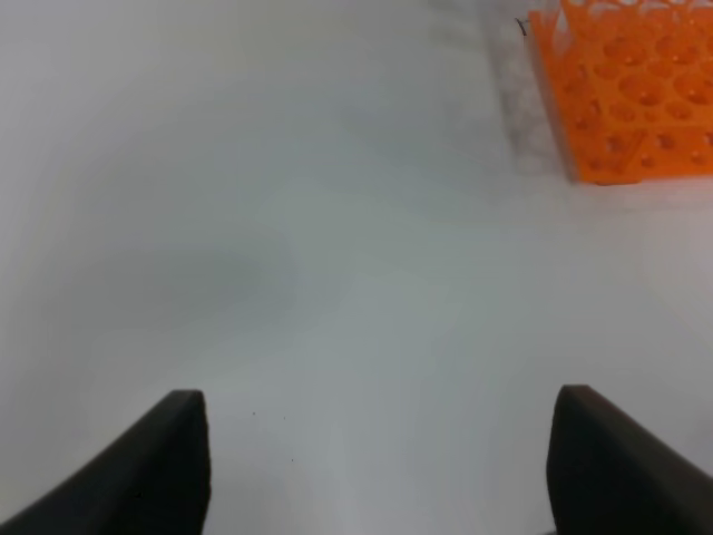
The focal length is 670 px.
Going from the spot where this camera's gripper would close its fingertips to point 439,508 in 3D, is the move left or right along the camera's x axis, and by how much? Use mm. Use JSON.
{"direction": "right", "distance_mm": 35}

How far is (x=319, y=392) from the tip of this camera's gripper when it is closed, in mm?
253

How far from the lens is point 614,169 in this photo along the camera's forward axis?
44.5 cm

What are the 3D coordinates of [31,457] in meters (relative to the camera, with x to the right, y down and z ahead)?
(-0.169, 0.095, 0.348)

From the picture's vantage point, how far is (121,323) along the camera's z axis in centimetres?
38.9

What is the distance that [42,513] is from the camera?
82 mm

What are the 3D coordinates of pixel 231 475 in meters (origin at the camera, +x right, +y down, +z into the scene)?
(-0.067, 0.104, 0.348)

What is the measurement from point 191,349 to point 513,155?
251 mm

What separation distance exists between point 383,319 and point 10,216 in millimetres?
240

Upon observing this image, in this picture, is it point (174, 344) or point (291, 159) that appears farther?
point (291, 159)

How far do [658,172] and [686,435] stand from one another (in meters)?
0.175

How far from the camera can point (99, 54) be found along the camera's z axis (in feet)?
1.638

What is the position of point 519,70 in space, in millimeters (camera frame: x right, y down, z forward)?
(118, -151, 511)

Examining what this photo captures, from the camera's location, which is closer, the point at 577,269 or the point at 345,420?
the point at 345,420

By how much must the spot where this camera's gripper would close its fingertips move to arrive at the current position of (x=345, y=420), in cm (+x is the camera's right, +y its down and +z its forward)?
(-1.2, 5.0, 24.1)

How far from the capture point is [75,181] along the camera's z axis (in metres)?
0.439

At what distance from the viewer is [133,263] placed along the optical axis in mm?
410

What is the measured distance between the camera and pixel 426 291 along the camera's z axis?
16.11 inches

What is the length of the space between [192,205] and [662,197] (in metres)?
0.310

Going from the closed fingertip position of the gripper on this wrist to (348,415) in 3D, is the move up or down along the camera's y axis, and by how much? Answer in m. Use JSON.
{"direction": "down", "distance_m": 0.048}

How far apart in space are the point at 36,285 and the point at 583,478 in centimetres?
36.9

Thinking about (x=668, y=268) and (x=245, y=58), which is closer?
(x=668, y=268)

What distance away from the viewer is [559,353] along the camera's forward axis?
0.392 meters

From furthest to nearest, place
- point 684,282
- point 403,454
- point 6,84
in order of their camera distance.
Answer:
point 6,84
point 684,282
point 403,454

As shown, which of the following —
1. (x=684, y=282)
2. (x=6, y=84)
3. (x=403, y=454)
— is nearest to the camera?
(x=403, y=454)

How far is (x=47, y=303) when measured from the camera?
39.3 cm

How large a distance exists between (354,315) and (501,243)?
4.25 inches
